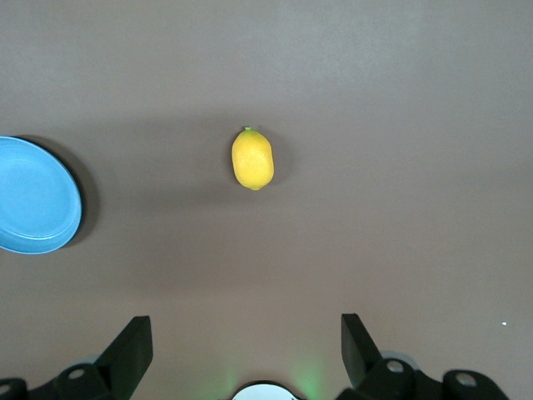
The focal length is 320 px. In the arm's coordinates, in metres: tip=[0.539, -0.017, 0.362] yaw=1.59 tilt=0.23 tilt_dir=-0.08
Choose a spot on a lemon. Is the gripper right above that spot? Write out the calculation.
Lemon: pixel (252, 158)
Spot straight below the gripper: (263, 168)
Error right in the image ≈ -0.015 m
Error up in the image ≈ 0.014 m
Image right, in the arm's axes = (cos(yaw), sin(yaw)) = (cos(1.59), sin(1.59)) = (-0.019, 1.000)
Image up, in the arm's axes = (-sin(yaw), cos(yaw)) = (-1.000, -0.019)
Move = error right × image right + error up × image up = -0.015 × (-0.019, 1.000) + 0.014 × (-1.000, -0.019) = (-0.014, -0.015) m
Goal = tip + move = (0.539, -0.017) + (-0.014, -0.015) = (0.525, -0.032) m
Distance to move = √((-0.014)² + (-0.015)²) = 0.021 m
Lined up (within 0.02 m)? 0.021 ≥ 0.02, so no
